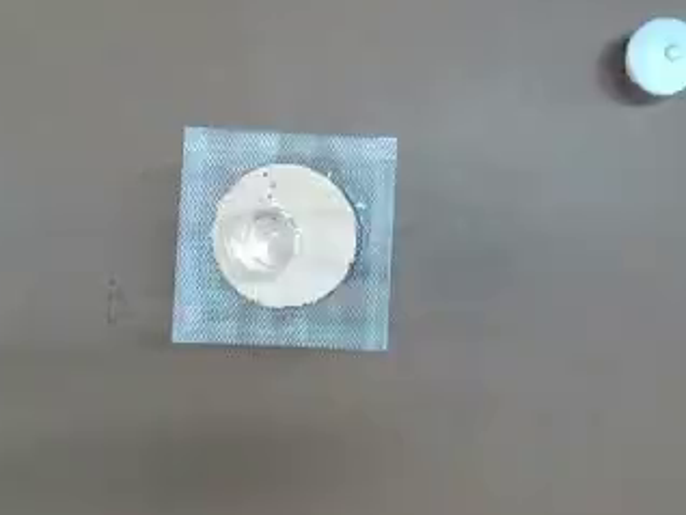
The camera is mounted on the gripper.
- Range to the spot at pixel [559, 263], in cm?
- That's 60.1 cm.
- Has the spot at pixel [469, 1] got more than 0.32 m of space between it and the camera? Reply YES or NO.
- YES.
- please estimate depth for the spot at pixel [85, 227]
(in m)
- Depth: 0.613 m.
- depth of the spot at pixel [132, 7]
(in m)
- 0.607 m or so.
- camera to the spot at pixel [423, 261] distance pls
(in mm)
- The spot at pixel [423, 261] sits about 605 mm away.
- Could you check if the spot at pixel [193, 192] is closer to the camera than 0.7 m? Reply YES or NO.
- YES.
